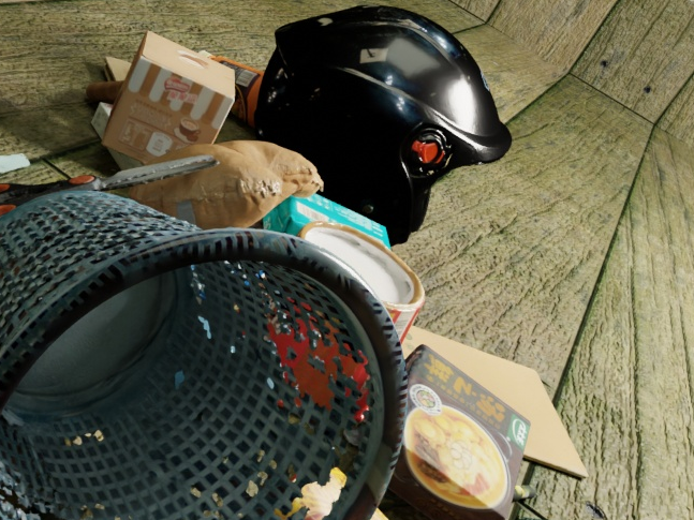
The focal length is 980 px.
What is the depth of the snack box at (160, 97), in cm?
91.1
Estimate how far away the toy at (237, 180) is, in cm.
84.1
